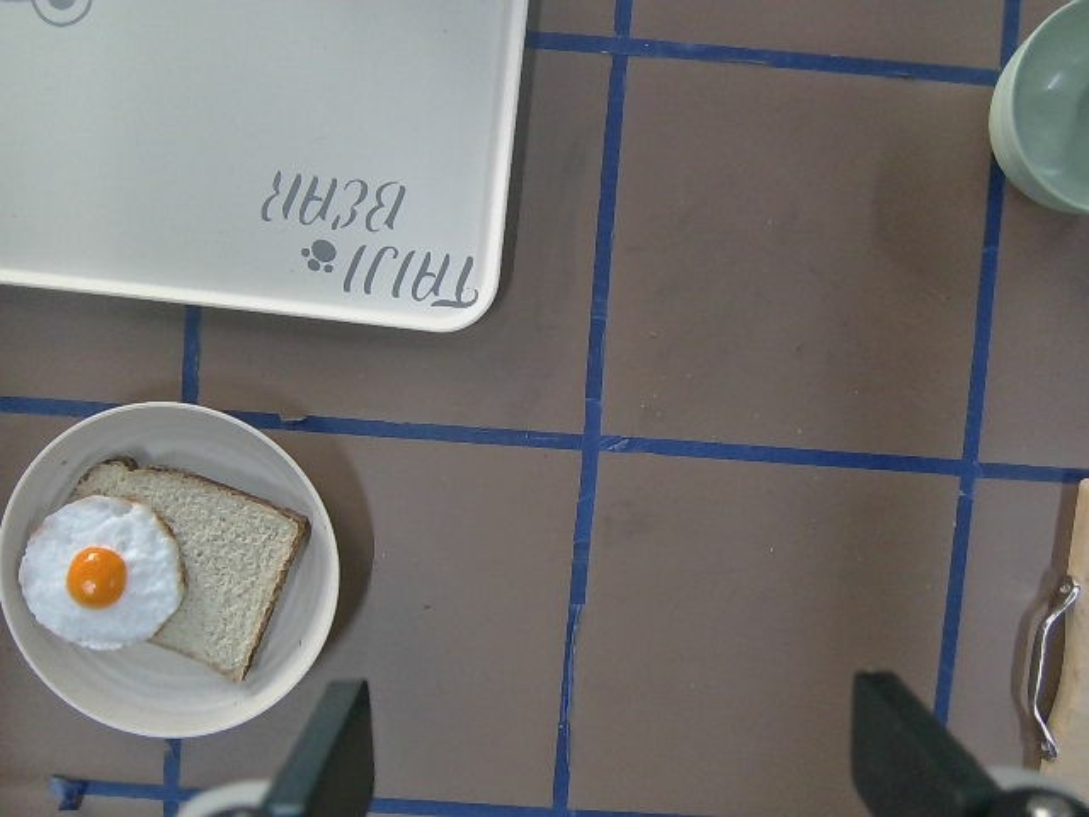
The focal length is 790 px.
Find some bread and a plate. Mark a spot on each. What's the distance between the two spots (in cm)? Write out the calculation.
Bread: pixel (240, 543), depth ~ 46.4 cm
Plate: pixel (142, 690), depth ~ 47.7 cm
Difference in the image plane ~ 11.3 cm
Depth difference = 47.7 - 46.4 = 1.3 cm
Straight-line distance = sqrt(difference in the image plane**2 + depth difference**2) = sqrt(11.3**2 + 1.3**2) = 11.4 cm
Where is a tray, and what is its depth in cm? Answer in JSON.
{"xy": [285, 157], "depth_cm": 46.9}
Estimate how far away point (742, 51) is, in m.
0.47
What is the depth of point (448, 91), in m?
0.47
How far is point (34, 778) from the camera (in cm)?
49.2
